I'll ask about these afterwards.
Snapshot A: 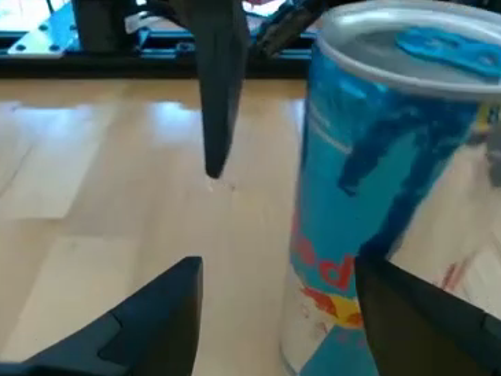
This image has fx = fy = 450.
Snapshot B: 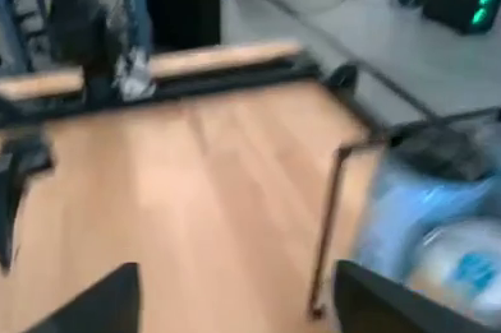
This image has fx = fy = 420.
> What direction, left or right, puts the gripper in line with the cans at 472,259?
right
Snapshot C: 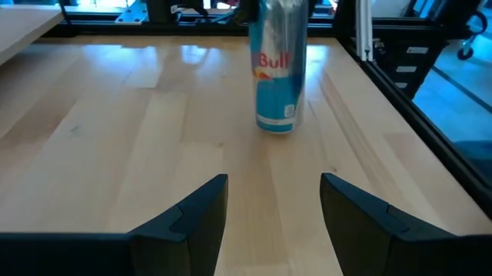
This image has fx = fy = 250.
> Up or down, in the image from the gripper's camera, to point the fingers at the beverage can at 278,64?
up
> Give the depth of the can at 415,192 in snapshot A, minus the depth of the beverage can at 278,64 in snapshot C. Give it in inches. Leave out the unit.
-5
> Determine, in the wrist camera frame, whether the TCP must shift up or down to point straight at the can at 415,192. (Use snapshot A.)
up
